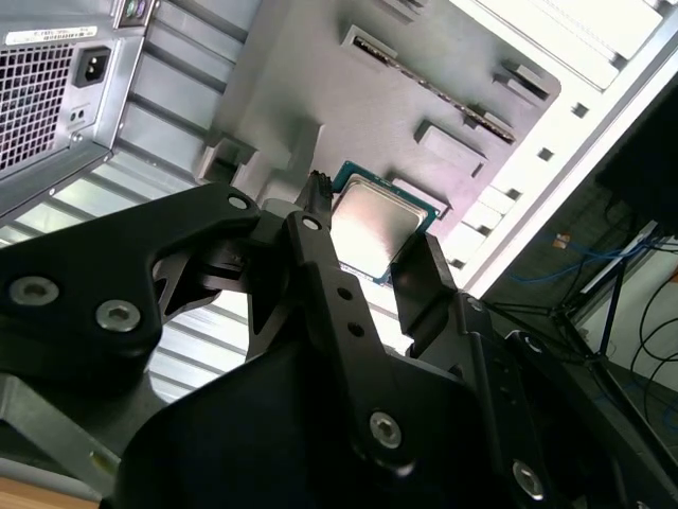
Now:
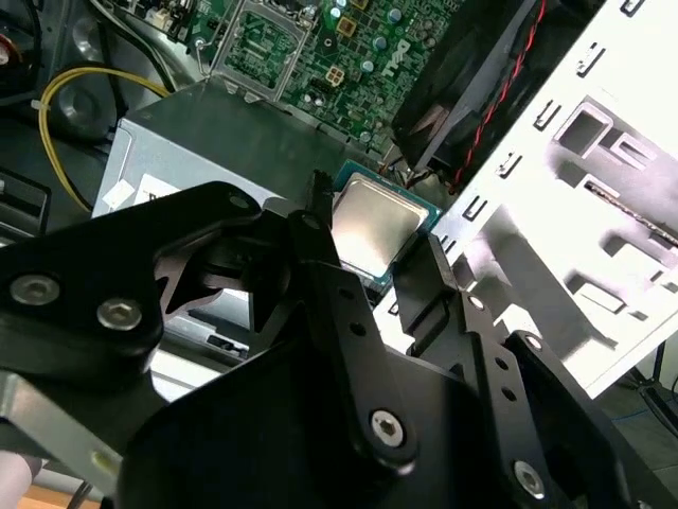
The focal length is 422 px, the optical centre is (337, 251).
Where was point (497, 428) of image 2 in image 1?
on the gripper
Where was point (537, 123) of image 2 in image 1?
out of view
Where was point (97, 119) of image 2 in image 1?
out of view
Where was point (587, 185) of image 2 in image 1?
[356, 40]
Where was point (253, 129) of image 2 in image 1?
out of view
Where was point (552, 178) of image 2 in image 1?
[332, 44]
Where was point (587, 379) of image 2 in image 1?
hidden
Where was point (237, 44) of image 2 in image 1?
out of view
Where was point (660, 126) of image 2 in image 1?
out of view
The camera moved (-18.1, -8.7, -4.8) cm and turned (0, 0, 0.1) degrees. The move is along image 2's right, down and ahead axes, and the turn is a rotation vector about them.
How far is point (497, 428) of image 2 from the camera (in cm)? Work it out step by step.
In image 1: it moves with the camera, so can't triangulate
Depth by eye ≈ 7.6 cm
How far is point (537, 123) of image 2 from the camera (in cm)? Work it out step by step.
In image 1: out of view, so can't triangulate
Depth by eye ≈ 15.8 cm
